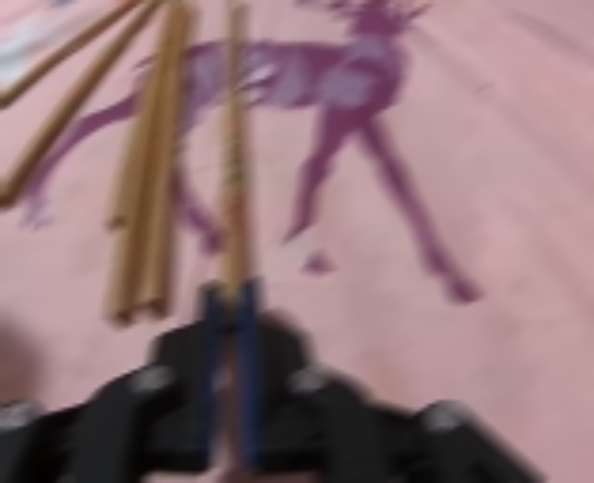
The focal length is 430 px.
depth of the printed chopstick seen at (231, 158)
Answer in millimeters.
About 169 mm.

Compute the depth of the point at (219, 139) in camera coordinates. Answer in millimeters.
About 175 mm.

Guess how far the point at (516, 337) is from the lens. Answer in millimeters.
About 126 mm.

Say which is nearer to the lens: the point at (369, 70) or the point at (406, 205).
The point at (406, 205).

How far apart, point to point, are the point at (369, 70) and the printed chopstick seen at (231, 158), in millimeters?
About 87 mm.

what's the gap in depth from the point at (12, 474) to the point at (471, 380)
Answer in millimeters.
About 70 mm.

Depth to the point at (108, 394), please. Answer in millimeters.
About 73 mm.

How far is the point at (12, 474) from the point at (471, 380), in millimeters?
About 118 mm.

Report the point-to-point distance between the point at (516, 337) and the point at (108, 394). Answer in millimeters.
About 119 mm.

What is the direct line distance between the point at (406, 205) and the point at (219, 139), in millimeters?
About 81 mm.

